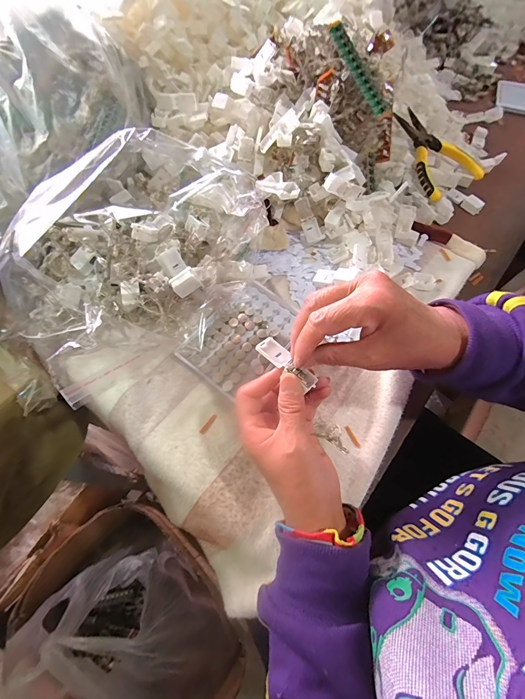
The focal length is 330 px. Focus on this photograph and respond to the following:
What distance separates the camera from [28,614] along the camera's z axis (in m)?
0.610

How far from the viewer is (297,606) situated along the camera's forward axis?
0.233 m

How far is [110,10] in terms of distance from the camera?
449 mm

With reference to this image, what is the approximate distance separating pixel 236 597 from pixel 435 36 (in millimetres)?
963

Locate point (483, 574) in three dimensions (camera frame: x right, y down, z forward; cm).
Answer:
(14.8, 15.1, 21.8)

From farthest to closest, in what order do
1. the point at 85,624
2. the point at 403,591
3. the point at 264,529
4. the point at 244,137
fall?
the point at 85,624 > the point at 244,137 > the point at 264,529 > the point at 403,591

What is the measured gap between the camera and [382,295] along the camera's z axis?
0.708 ft

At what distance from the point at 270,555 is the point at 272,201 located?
1.264 feet

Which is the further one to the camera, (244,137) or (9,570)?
(9,570)

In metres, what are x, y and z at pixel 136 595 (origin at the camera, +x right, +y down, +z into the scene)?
(-0.272, 0.531, 0.703)

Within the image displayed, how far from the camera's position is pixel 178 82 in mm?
485

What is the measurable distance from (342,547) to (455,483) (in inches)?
5.67

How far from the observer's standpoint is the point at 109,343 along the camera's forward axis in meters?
0.358

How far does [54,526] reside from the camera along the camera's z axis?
0.701m

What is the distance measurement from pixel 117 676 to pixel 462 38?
1.276 m

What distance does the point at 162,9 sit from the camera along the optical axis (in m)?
0.466

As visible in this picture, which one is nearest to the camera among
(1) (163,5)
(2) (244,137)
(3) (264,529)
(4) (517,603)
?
(4) (517,603)

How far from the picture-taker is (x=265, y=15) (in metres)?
0.550

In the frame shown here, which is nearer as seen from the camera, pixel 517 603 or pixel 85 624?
pixel 517 603

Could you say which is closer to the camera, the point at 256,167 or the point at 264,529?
the point at 264,529

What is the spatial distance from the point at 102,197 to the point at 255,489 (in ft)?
1.287

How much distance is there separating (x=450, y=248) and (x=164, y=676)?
810 millimetres

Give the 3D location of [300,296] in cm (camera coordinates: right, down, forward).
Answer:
(4.6, -6.4, 39.5)
